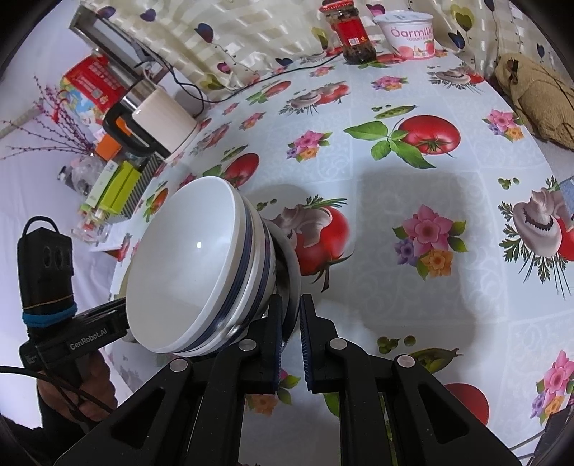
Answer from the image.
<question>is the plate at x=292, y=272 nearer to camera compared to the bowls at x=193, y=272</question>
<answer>yep</answer>
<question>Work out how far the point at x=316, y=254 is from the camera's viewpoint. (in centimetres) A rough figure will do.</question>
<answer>18 cm</answer>
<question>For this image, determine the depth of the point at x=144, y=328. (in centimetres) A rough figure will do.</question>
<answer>11 cm</answer>
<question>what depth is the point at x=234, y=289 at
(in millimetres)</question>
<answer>91 mm</answer>
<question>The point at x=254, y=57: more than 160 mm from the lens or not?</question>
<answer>yep</answer>
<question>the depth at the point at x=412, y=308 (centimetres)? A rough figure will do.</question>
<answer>12 cm</answer>
